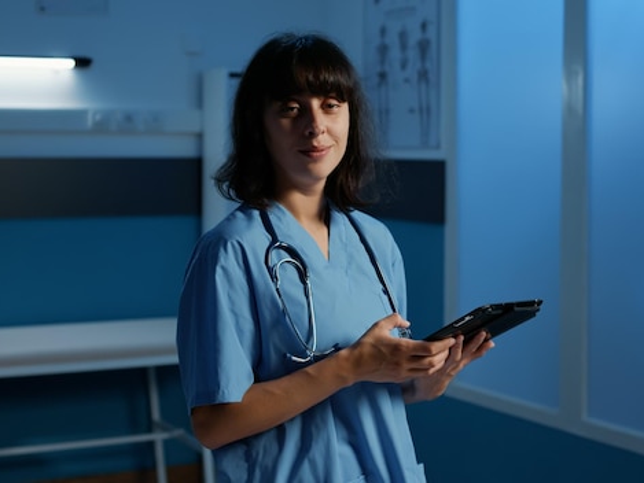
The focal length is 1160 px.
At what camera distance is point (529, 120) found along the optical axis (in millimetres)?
3127

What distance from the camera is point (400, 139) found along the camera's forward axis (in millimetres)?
3688

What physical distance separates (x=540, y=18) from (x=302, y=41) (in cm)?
167

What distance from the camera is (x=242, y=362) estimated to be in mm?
1471

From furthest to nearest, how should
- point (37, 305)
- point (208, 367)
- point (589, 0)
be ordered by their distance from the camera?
point (37, 305) → point (589, 0) → point (208, 367)

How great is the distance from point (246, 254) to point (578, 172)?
1.59 m

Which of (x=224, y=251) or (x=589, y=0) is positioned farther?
(x=589, y=0)

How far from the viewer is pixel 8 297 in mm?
3778

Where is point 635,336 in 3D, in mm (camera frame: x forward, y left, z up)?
(2747, -744, -227)

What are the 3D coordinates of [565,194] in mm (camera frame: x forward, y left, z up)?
(2941, -618, 121)

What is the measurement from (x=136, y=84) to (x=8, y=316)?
0.88m

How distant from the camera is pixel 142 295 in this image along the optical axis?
3971 millimetres

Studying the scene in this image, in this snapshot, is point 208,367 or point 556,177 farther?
point 556,177

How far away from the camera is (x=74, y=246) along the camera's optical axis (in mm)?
3855

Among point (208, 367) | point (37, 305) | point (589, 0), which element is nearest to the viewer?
point (208, 367)

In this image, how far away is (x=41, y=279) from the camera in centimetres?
382

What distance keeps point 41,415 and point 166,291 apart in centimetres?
59

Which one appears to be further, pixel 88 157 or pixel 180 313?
pixel 88 157

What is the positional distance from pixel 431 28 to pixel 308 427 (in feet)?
7.22

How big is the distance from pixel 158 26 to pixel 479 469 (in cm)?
181

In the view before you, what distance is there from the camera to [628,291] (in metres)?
2.77

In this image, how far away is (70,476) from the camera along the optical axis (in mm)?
3879

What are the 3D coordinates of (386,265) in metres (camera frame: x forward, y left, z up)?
(1.71, -0.10, -0.04)
